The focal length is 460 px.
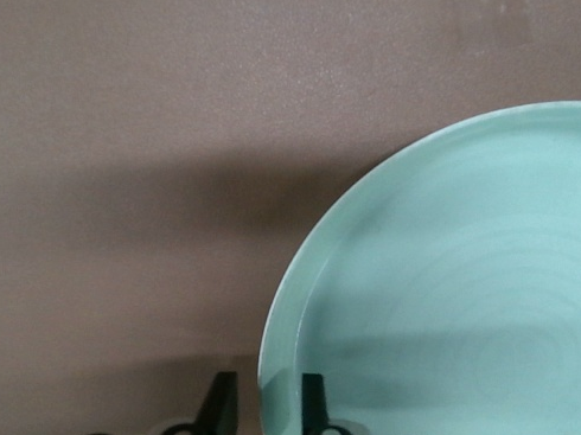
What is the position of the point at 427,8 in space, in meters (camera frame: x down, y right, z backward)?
(-0.065, 0.043, -0.144)

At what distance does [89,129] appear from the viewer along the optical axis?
0.507 feet

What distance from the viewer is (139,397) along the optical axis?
0.570 ft

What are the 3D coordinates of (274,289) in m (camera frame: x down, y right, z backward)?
(0.026, -0.006, -0.164)

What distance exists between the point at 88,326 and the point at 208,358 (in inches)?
1.79

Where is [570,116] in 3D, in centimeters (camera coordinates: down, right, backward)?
(-3.1, 8.5, -13.9)

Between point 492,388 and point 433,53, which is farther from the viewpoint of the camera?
point 492,388

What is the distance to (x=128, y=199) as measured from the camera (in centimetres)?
15.9

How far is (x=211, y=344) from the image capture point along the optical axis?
16.9 cm

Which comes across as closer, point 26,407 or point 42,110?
point 42,110

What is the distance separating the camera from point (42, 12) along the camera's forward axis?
0.148 m

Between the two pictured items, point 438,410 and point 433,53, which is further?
point 438,410

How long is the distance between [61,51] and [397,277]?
5.30 inches

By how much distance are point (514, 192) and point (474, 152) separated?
0.065 ft

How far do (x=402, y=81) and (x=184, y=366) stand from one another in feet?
0.418

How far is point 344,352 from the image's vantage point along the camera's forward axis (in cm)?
16.5

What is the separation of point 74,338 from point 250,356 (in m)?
0.066

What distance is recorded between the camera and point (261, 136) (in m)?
0.153

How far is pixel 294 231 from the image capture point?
0.159 m

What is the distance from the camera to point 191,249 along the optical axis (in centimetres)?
16.2

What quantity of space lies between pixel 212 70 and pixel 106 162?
48 mm
